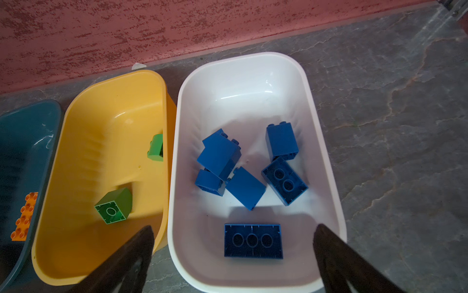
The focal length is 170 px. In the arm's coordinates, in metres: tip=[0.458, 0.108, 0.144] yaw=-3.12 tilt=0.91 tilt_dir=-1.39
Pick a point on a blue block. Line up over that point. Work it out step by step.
Blue block: at (254, 241)
Going straight down, the gripper lands at: (248, 228)
Error right in the image ≈ 0.006 m
Error up in the image ≈ -0.013 m
Image right, in the arm's axes = (cos(yaw), sin(yaw)) = (cos(-3.12), sin(-3.12)) = (-1.000, -0.022)
Image up, in the arm's axes = (-sin(yaw), cos(yaw)) = (0.022, -1.000)
Move = error right * image right + error up * image up = 0.006 * (-1.000, -0.022) + (-0.013) * (0.022, -1.000) = (-0.006, 0.013) m
Goal = tip + move = (0.458, 0.108) + (-0.006, 0.013) = (0.452, 0.121) m
Distance to move = sqrt((-0.006)^2 + 0.013^2) = 0.014 m
Lined up already (within 0.02 m)? 0.014 < 0.02, so yes
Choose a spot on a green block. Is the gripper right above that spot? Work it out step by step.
Green block: at (112, 206)
Going straight down, the gripper lands at: (248, 228)
Error right in the image ≈ -0.182 m
Error up in the image ≈ 0.026 m
Image right, in the arm's axes = (cos(yaw), sin(yaw)) = (cos(-3.12), sin(-3.12)) = (-1.000, -0.022)
Image up, in the arm's axes = (-sin(yaw), cos(yaw)) = (0.022, -1.000)
Move = error right * image right + error up * image up = -0.182 * (-1.000, -0.022) + 0.026 * (0.022, -1.000) = (0.183, -0.022) m
Goal = tip + move = (0.458, 0.108) + (0.183, -0.022) = (0.641, 0.086) m
Distance to move = sqrt(0.183^2 + (-0.022)^2) = 0.184 m
Lined up (within 0.02 m)? 0.184 >= 0.02, so no
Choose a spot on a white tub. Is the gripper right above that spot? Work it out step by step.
White tub: at (244, 93)
Going straight down, the gripper lands at: (248, 228)
Error right in the image ≈ 0.003 m
Error up in the image ≈ 0.186 m
Image right, in the arm's axes = (cos(yaw), sin(yaw)) = (cos(-3.12), sin(-3.12)) = (-1.000, -0.022)
Image up, in the arm's axes = (-sin(yaw), cos(yaw)) = (0.022, -1.000)
Move = error right * image right + error up * image up = 0.003 * (-1.000, -0.022) + 0.186 * (0.022, -1.000) = (0.001, -0.186) m
Goal = tip + move = (0.458, 0.108) + (0.001, -0.186) = (0.459, -0.078) m
Distance to move = sqrt(0.001^2 + (-0.186)^2) = 0.186 m
Lined up (within 0.02 m)? 0.186 >= 0.02, so no
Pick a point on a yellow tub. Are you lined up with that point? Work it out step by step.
Yellow tub: at (124, 110)
Going straight down, the gripper lands at: (248, 228)
Error right in the image ≈ -0.216 m
Error up in the image ≈ 0.182 m
Image right, in the arm's axes = (cos(yaw), sin(yaw)) = (cos(-3.12), sin(-3.12)) = (-1.000, -0.022)
Image up, in the arm's axes = (-sin(yaw), cos(yaw)) = (0.022, -1.000)
Move = error right * image right + error up * image up = -0.216 * (-1.000, -0.022) + 0.182 * (0.022, -1.000) = (0.220, -0.177) m
Goal = tip + move = (0.458, 0.108) + (0.220, -0.177) = (0.678, -0.069) m
Distance to move = sqrt(0.220^2 + (-0.177)^2) = 0.282 m
Lined up (within 0.02 m)? 0.282 >= 0.02, so no
